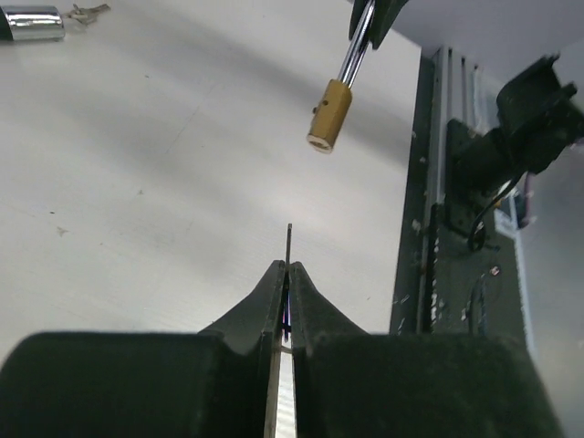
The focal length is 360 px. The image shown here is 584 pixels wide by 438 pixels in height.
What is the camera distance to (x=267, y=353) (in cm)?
6.5

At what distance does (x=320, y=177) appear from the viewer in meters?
0.363

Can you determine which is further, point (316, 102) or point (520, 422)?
point (316, 102)

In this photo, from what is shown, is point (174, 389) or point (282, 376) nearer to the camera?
point (174, 389)

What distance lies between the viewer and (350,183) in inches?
14.84

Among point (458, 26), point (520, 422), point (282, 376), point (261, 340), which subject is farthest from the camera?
point (458, 26)

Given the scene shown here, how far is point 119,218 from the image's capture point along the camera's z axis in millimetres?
262

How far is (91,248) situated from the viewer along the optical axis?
24.5 centimetres

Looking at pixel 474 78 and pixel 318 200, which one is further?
pixel 474 78

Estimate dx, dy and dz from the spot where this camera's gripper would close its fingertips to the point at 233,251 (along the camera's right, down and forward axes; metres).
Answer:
(-0.045, 0.003, 0.138)

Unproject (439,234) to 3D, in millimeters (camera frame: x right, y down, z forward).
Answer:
(160, 12, 390)

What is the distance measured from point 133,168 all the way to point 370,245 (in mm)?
224

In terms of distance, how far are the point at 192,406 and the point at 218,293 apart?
0.243 m

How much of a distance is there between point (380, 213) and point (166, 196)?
0.214m

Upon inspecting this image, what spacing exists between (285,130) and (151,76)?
0.455 ft

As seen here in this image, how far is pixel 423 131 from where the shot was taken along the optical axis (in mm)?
508

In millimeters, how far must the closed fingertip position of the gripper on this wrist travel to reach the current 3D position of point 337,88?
80

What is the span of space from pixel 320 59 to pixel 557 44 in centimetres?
43.9

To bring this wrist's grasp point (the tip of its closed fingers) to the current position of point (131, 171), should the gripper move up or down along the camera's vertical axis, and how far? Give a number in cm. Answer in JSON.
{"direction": "up", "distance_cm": 6.1}

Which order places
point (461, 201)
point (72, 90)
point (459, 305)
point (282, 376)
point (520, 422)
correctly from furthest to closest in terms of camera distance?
point (461, 201) > point (459, 305) > point (72, 90) > point (282, 376) > point (520, 422)

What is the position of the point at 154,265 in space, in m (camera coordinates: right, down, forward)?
(-0.101, 0.030, 0.256)

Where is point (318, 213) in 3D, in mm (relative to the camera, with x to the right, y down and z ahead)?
(23, -10, 340)

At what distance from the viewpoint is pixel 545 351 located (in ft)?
1.223

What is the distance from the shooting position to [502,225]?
447 mm

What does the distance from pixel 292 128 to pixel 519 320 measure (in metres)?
0.320

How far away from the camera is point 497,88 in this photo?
2.107ft

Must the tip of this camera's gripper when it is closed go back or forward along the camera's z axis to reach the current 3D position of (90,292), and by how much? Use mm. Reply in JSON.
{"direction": "forward", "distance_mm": 83}
